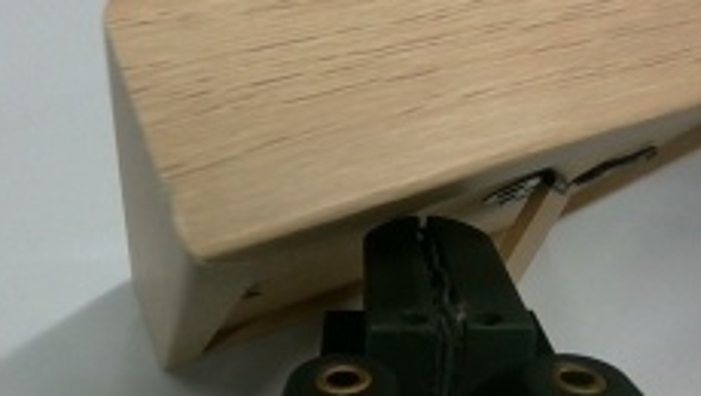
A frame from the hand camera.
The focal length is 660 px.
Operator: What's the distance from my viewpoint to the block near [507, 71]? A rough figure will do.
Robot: Depth: 9 centimeters.
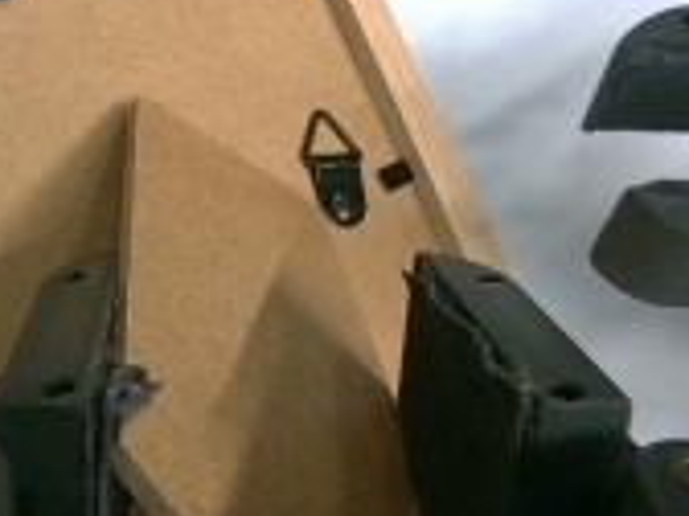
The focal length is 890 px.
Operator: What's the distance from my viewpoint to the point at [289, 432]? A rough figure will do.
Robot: Depth: 9 centimeters.
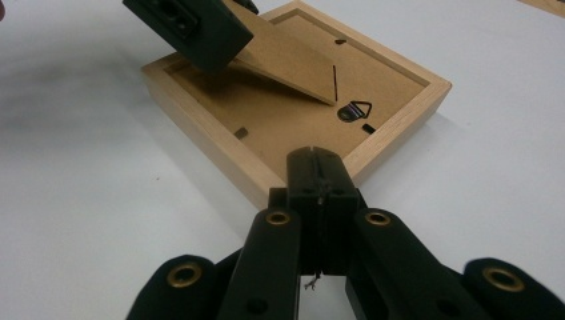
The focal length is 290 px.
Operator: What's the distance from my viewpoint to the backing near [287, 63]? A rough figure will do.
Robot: Depth: 14 centimeters.
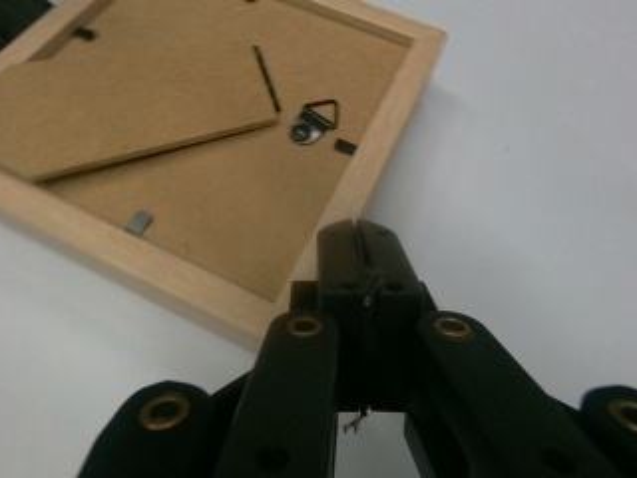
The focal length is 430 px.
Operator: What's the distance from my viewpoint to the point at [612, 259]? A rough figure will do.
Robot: Depth: 15 centimeters.
